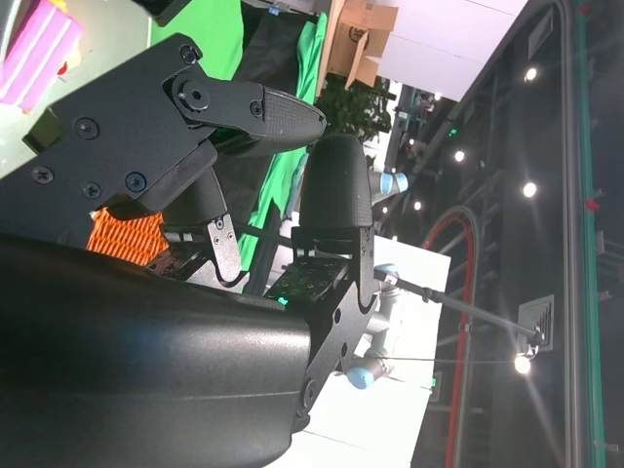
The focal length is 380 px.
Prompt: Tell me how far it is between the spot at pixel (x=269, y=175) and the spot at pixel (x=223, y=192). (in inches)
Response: roughly 5.8 inches

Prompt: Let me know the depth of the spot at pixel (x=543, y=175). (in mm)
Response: roughly 3565 millimetres

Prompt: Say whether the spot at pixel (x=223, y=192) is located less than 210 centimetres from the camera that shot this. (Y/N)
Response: Y

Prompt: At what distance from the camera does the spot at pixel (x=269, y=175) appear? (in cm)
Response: roughly 108.0 centimetres

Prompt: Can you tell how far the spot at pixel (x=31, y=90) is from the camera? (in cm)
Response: roughly 25.9 centimetres

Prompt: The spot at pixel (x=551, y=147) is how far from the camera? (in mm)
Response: roughly 3542 millimetres

